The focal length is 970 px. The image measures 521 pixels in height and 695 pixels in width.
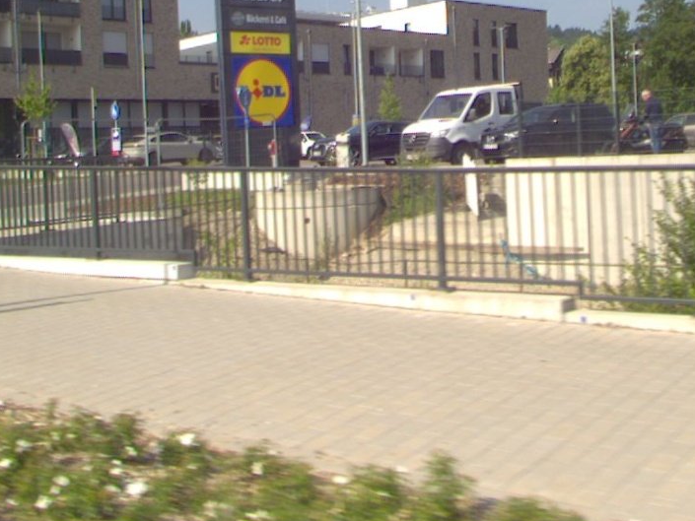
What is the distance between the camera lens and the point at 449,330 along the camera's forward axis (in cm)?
834

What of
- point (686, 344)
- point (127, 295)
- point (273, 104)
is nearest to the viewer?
point (686, 344)

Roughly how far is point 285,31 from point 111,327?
68.5 feet

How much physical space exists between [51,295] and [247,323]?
283 cm

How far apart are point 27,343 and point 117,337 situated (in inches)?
29.6

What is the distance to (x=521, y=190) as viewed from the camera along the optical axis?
58.7 feet

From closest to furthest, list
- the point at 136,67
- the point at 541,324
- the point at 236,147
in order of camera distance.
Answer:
the point at 541,324
the point at 236,147
the point at 136,67

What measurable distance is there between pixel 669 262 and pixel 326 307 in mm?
6274

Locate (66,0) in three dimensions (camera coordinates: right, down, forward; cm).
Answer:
(-1941, -1723, 6588)

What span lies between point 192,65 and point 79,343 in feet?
210

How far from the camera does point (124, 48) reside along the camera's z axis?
66.5m

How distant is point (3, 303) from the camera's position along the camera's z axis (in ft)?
33.5

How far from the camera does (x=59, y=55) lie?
6328 cm

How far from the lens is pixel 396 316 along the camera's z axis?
9.08 m

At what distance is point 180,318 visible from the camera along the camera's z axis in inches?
357

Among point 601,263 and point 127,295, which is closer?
point 127,295

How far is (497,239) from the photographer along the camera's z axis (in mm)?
18217

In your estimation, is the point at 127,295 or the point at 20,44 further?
the point at 20,44

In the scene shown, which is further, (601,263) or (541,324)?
(601,263)

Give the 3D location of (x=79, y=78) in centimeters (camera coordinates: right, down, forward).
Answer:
(-1797, -1175, 6440)

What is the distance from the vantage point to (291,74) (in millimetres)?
28756

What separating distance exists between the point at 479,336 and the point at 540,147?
38.2 ft

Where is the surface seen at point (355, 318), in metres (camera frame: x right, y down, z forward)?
(0.07, 0.50, 8.96)
